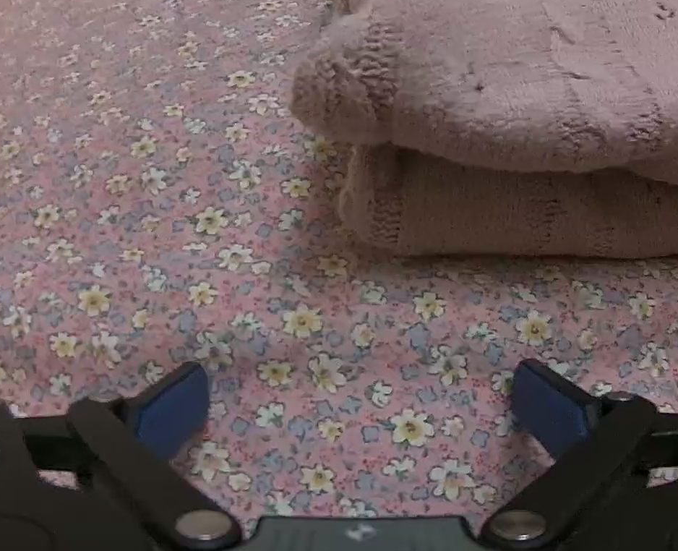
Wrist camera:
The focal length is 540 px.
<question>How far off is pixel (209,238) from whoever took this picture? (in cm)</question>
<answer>16.8 cm</answer>
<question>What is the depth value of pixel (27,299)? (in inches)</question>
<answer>6.4 in</answer>
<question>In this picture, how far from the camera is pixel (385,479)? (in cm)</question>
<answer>12.7 cm</answer>
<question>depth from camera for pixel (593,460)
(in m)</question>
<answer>0.071 m</answer>
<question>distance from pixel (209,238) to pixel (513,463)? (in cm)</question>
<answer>11.2 cm</answer>
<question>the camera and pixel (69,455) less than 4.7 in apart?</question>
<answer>Yep</answer>
